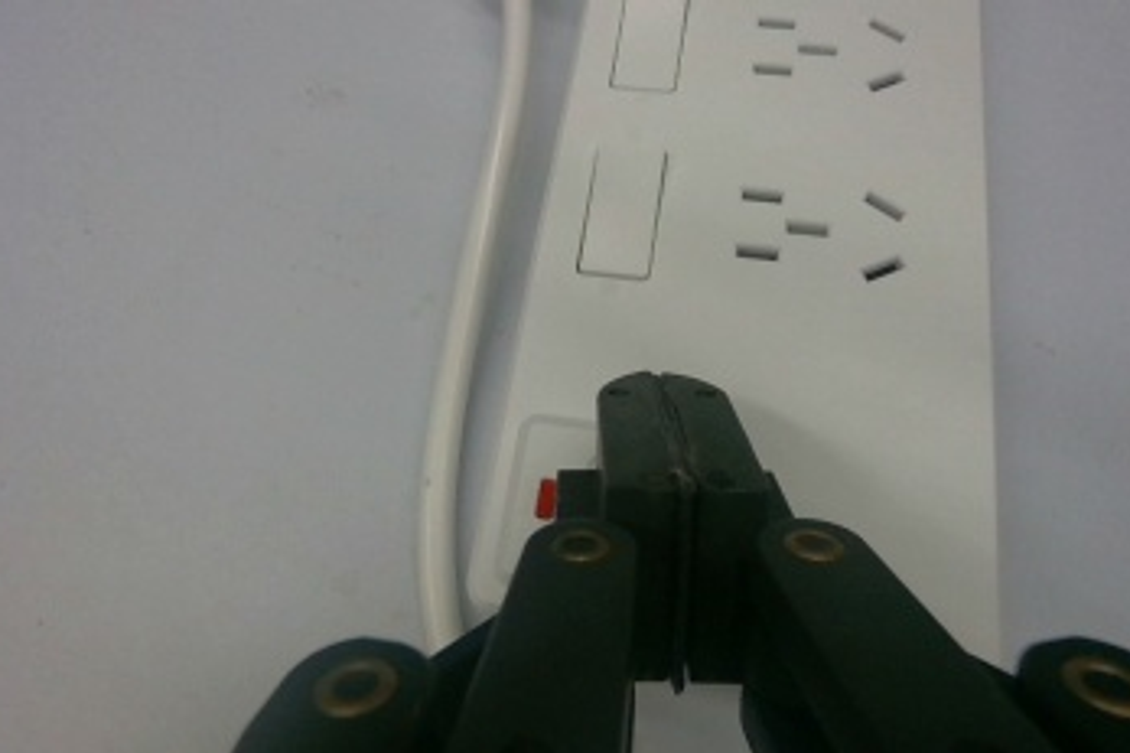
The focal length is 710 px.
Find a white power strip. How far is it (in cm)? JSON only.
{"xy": [760, 262], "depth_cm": 13.0}
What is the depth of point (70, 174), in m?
0.179
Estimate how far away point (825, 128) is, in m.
0.140
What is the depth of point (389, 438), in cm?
15.0
